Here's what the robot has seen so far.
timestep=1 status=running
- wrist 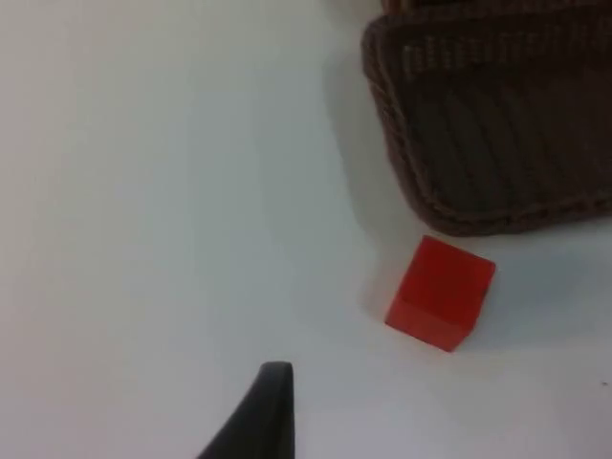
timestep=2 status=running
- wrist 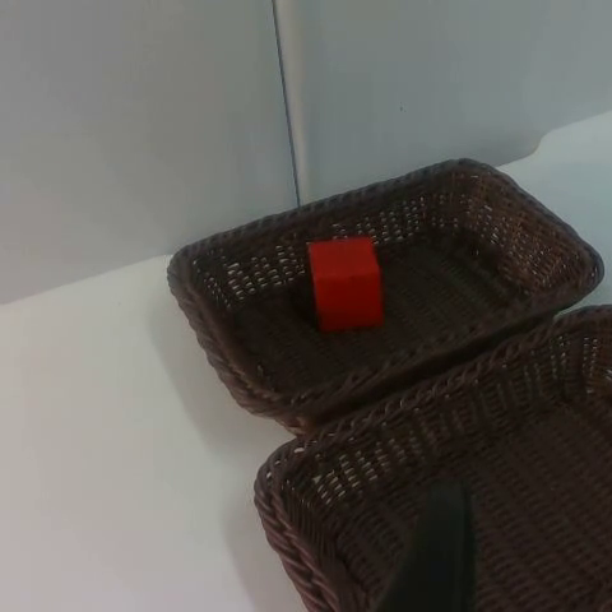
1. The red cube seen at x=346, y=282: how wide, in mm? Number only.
50
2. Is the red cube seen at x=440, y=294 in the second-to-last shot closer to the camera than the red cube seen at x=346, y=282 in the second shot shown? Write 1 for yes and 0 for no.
1
